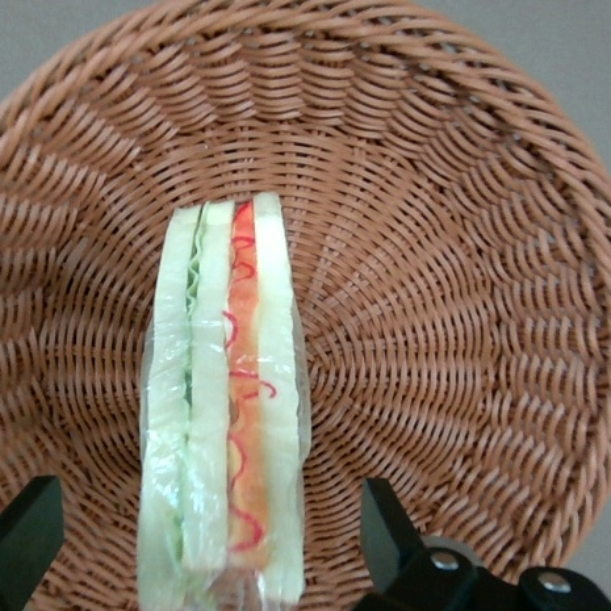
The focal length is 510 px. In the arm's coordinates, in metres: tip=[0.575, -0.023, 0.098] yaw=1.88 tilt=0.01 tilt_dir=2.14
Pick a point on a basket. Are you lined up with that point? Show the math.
Basket: at (464, 255)
Going straight down, the gripper lands at: (215, 485)
Offset right in the image ≈ 0.111 m
Offset up in the image ≈ 0.068 m
Image right, in the arm's axes = (cos(yaw), sin(yaw)) = (cos(1.88), sin(1.88)) = (-0.304, 0.953)
Image up, in the arm's axes = (-sin(yaw), cos(yaw)) = (-0.953, -0.304)
Move = offset right * image right + offset up * image up = 0.111 * (-0.304, 0.953) + 0.068 * (-0.953, -0.304) = (-0.099, 0.085) m
Target = tip + move = (0.575, -0.023) + (-0.099, 0.085) = (0.476, 0.062) m
Length of the move = sqrt((-0.099)^2 + 0.085^2) = 0.130 m
Lined up (within 0.02 m)? 0.130 >= 0.02, so no
